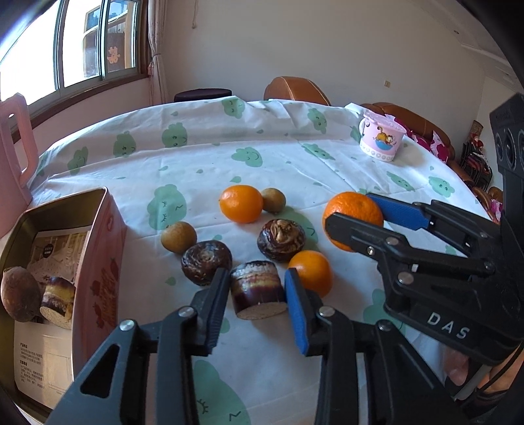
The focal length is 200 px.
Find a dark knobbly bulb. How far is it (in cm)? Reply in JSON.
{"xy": [206, 262], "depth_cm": 12.9}
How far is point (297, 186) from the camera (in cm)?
23.6
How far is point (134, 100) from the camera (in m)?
1.39
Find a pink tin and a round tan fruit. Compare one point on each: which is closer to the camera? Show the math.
Pink tin: pixel (98, 262), depth: about 10.6 cm
Round tan fruit: pixel (273, 200), depth: about 19.0 cm
Compare the depths: 10.6 < 19.0
Answer: pink tin
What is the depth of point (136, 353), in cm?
5.3
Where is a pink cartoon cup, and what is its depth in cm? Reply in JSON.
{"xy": [382, 137], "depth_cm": 31.8}
